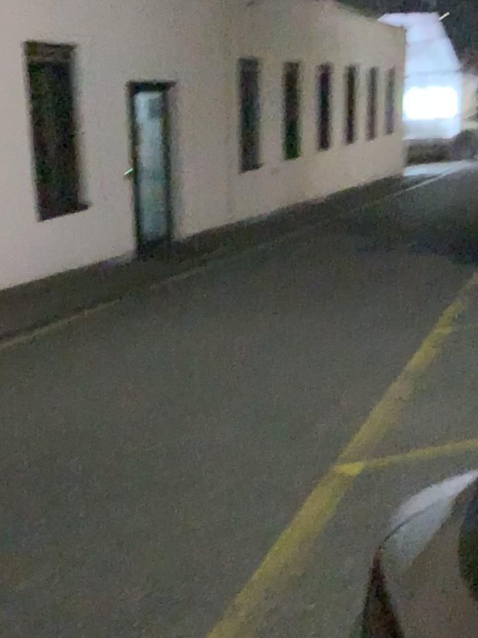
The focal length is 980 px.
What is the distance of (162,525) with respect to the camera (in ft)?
13.2

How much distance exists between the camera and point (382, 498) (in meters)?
4.24

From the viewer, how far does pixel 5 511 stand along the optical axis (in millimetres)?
4208

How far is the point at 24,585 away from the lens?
3.44 metres

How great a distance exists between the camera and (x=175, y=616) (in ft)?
10.5

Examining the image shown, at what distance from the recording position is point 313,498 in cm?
431
